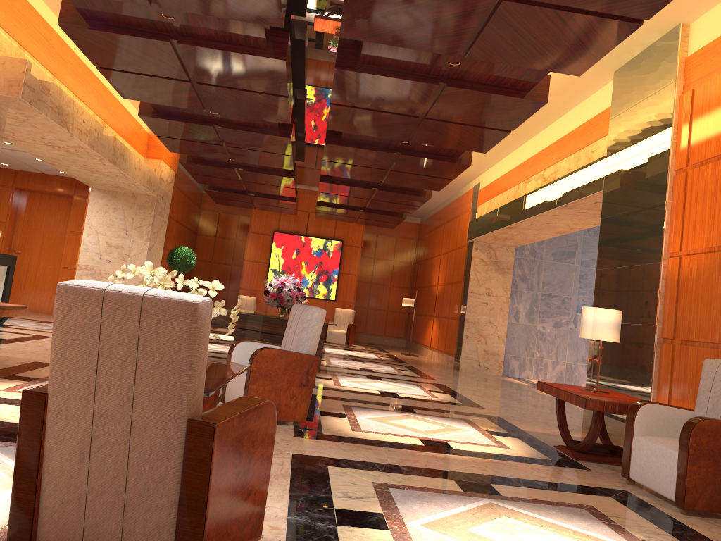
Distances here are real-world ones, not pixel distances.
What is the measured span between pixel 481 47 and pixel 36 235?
12.2 meters

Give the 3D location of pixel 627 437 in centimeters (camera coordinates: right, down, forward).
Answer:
(192, 138, 448)

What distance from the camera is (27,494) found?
2.12m

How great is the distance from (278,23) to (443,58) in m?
1.55

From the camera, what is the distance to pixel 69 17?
591 centimetres

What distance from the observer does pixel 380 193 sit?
1217 centimetres

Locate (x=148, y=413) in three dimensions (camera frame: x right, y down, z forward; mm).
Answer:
(-688, 543, 2021)

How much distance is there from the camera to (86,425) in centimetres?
208

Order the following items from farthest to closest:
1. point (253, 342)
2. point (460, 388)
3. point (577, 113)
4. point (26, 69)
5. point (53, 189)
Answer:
point (53, 189) → point (460, 388) → point (577, 113) → point (26, 69) → point (253, 342)

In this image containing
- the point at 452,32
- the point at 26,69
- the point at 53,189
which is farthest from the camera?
the point at 53,189

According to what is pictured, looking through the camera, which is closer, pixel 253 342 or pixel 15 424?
pixel 15 424

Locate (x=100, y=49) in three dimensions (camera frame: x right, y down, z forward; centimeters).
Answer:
(-267, -201, 641)

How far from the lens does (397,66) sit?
6.10m

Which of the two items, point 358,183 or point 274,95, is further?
point 358,183

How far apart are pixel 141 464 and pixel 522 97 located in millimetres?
5299

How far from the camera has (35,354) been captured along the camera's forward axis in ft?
23.5

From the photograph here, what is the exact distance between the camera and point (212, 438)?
196cm

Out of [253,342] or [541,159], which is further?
[541,159]

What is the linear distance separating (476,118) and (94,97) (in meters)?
6.00

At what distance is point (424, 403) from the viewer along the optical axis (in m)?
7.27

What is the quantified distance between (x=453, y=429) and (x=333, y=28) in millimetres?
4611

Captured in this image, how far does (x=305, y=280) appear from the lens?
57.2 ft

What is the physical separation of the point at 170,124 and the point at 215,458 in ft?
25.6
